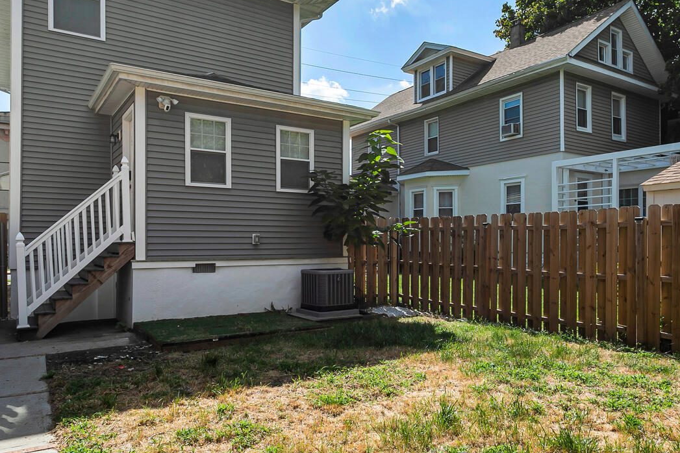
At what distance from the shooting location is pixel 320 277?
25.6 ft

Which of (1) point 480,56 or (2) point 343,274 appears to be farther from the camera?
(1) point 480,56

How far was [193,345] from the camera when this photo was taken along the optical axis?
5.77 m

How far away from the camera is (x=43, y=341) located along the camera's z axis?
6.15 m

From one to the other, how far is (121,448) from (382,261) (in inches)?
248

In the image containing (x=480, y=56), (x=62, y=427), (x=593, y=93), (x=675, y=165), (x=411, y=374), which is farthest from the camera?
(x=480, y=56)

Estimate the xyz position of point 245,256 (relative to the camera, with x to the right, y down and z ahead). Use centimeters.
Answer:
(-161, 52, 801)

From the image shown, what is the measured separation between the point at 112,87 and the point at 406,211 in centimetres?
1256

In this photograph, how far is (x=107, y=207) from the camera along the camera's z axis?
22.1 ft

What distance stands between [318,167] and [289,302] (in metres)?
2.56

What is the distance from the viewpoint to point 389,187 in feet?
29.2

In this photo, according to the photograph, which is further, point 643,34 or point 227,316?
point 643,34

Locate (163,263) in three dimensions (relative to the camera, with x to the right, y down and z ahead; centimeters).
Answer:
(-272, 58, 722)

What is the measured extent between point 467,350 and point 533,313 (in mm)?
1788

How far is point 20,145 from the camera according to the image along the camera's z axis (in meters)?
7.82

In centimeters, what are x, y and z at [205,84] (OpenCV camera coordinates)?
(-208, -218, 731)

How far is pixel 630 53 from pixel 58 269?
18904 mm

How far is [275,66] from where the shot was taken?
34.8ft

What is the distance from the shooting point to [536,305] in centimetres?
646

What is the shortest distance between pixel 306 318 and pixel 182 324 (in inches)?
74.4

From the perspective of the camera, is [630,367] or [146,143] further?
[146,143]

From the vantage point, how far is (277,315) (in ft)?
25.5

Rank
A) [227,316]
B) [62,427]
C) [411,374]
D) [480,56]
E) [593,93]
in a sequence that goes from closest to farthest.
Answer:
[62,427] → [411,374] → [227,316] → [593,93] → [480,56]
